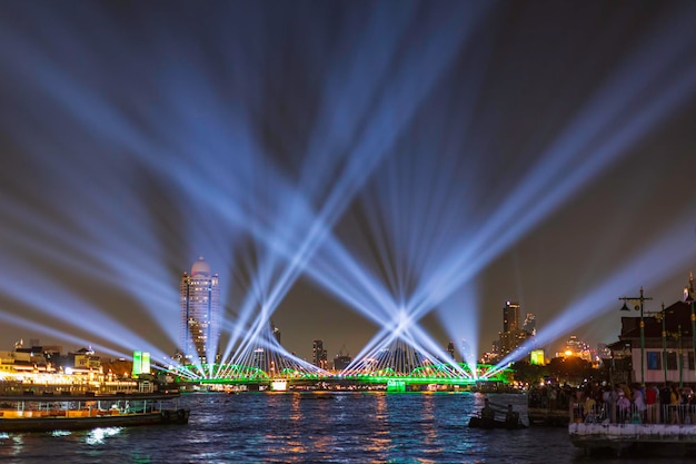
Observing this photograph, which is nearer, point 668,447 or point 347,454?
point 668,447

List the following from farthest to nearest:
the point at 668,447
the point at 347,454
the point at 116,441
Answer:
the point at 116,441, the point at 347,454, the point at 668,447

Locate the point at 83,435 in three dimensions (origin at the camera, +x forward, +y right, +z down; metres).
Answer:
(71.31, -22.16, 17.07)

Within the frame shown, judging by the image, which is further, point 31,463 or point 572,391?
point 572,391

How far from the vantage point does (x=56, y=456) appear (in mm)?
53500

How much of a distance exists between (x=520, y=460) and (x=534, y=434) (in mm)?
18458

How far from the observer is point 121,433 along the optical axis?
73875 millimetres

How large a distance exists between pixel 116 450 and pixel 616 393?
113 ft

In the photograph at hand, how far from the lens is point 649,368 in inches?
2437

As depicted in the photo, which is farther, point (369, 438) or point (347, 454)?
point (369, 438)

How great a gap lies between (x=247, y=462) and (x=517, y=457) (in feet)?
52.9

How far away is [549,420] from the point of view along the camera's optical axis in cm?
7581

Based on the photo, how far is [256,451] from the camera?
192 ft

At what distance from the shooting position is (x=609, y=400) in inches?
1609

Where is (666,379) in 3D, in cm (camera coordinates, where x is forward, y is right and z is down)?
(5697, 2135, 991)

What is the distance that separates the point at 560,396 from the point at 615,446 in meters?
35.7

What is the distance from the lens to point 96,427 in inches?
3108

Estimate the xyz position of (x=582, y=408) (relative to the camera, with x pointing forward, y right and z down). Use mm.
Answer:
(42688, 11757, 8880)

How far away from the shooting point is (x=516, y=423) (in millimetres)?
73062

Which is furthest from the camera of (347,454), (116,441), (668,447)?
(116,441)

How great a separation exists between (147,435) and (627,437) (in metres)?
44.5

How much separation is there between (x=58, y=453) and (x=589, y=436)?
34.2 m

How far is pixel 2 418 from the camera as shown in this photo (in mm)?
71312
